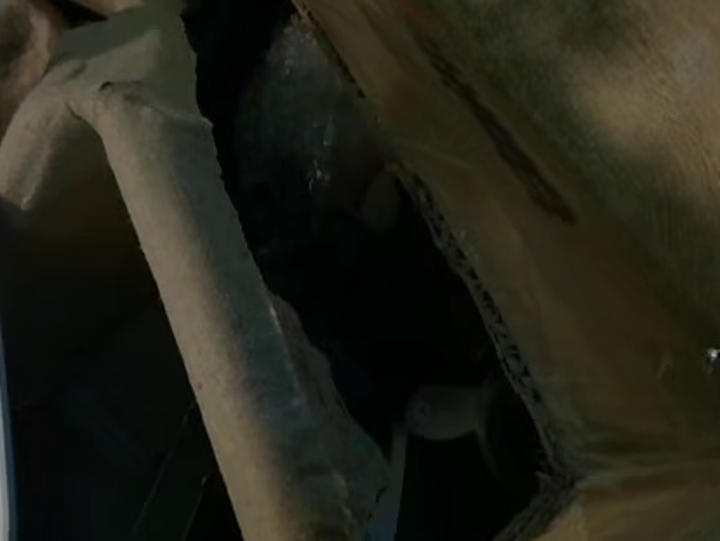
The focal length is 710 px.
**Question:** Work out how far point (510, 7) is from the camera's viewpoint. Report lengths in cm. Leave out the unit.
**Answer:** 36.9

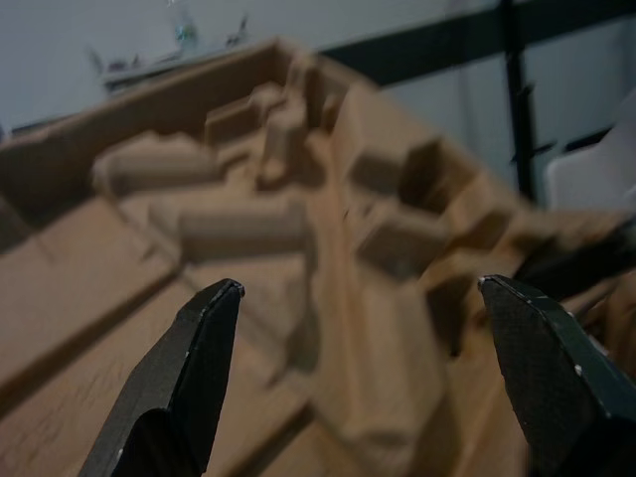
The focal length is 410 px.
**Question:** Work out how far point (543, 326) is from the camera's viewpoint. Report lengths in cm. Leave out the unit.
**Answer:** 7.9

